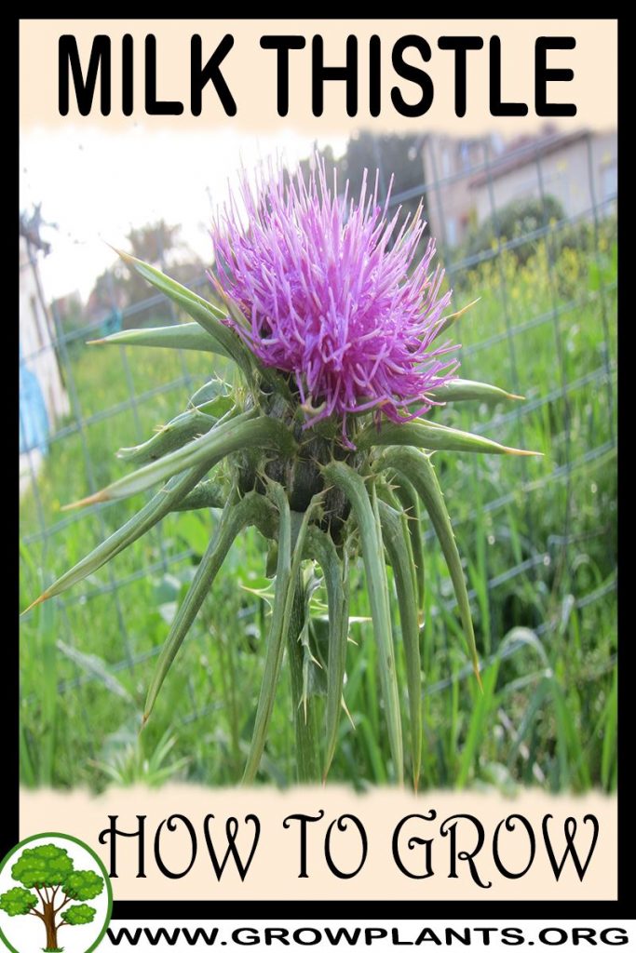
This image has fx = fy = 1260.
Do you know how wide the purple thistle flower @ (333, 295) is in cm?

5 cm

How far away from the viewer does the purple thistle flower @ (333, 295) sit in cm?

28 cm

